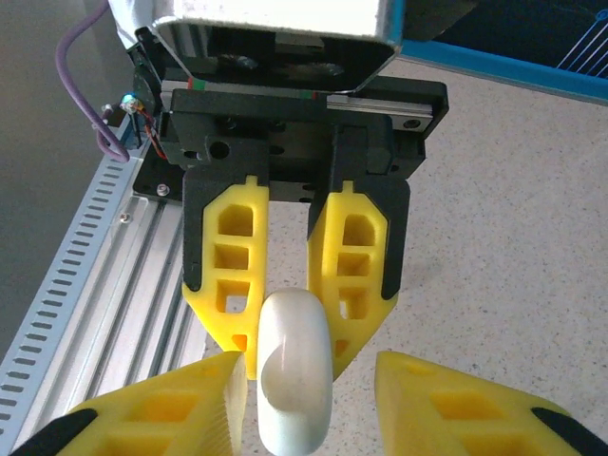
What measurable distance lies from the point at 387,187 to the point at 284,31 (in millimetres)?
69

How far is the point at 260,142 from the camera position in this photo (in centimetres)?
12.0

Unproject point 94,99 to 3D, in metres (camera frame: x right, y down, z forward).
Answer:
(-0.275, -0.173, 0.480)

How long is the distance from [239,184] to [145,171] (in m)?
0.35

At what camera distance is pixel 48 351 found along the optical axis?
1.119 ft

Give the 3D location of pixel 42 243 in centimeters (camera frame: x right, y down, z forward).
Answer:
(-27.7, 1.2, 38.7)

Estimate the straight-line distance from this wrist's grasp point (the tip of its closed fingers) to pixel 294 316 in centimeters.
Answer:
1.7

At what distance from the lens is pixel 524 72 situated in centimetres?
64.1

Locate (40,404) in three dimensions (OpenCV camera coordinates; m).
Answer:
(-0.232, 0.151, 0.322)

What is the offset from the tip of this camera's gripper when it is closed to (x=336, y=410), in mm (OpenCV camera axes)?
(29, 136, 260)

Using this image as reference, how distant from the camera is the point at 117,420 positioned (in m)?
0.06

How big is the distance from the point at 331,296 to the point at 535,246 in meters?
0.45

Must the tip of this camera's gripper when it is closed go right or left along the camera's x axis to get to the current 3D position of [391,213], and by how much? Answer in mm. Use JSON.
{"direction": "right", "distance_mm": 27}

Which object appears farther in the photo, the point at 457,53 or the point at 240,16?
the point at 457,53

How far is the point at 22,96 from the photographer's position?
465 mm

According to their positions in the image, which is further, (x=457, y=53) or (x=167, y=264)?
(x=457, y=53)

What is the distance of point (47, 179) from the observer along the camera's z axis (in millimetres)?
420

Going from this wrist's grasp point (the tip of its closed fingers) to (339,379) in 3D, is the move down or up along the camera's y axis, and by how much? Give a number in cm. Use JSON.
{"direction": "down", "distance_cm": 11.1}

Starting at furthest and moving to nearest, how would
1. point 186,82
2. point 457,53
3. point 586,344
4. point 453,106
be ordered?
point 457,53 > point 453,106 > point 586,344 > point 186,82

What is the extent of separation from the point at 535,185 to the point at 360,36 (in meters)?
0.55

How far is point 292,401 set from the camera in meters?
0.09

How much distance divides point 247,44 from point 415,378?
0.242 ft

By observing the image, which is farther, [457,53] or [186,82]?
[457,53]

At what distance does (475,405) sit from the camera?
7.0 cm

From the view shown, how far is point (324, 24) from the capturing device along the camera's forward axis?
0.06 meters

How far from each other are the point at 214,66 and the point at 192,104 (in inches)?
1.16

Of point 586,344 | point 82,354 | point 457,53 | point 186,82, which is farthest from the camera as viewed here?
point 457,53
